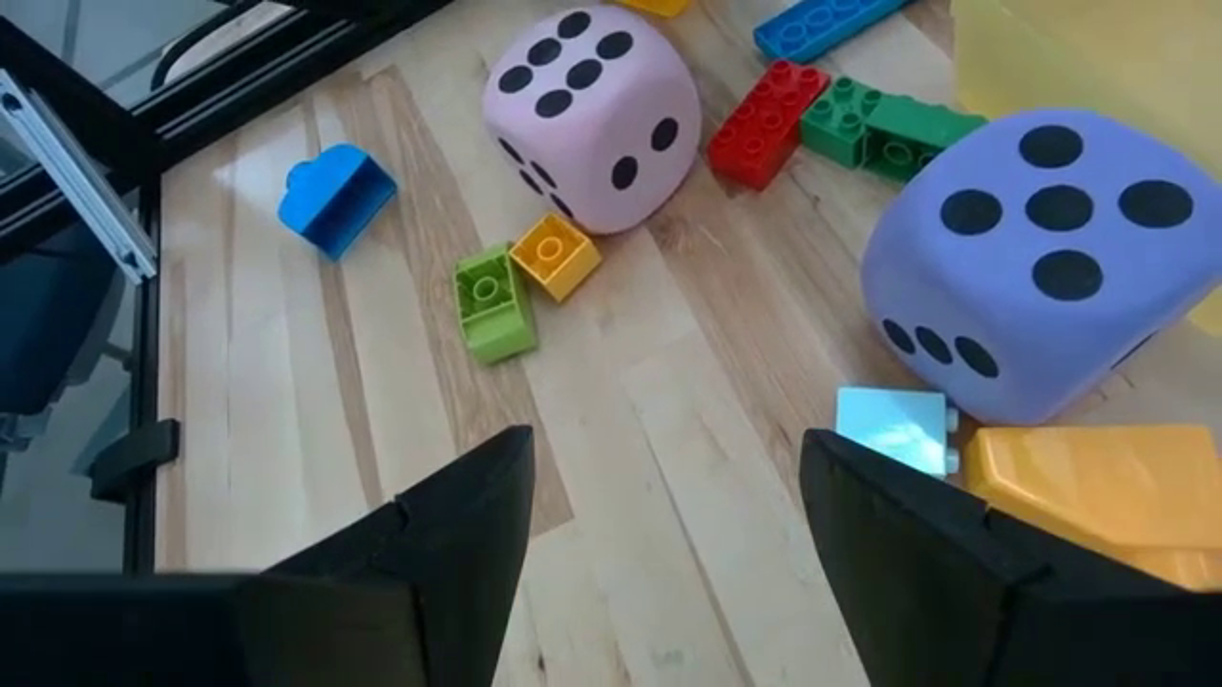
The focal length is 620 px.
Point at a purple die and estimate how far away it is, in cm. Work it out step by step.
Position in the image: (1041, 258)
Edges: (957, 146), (1125, 353)
Span in the image = √((1125 - 957)² + (353 - 146)²) = 267 px
Actual span ≈ 8.0 cm
Distance from the camera = focal length × actual span / span in the image = 620 × 8.0 / 267 = 18.6 cm
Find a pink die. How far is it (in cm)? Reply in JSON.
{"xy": [594, 115], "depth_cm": 26.5}
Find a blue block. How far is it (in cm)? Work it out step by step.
Position in the image: (337, 195)
Edges: (298, 233), (366, 153)
Span in the image = √((366 - 298)² + (233 - 153)²) = 105 px
Actual span ≈ 6.2 cm
Distance from the camera = focal length × actual span / span in the image = 620 × 6.2 / 105 = 36.6 cm
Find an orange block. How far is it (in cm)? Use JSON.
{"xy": [556, 256], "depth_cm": 30.7}
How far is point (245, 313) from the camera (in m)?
0.39
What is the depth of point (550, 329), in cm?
31.8
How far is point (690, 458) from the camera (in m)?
0.27
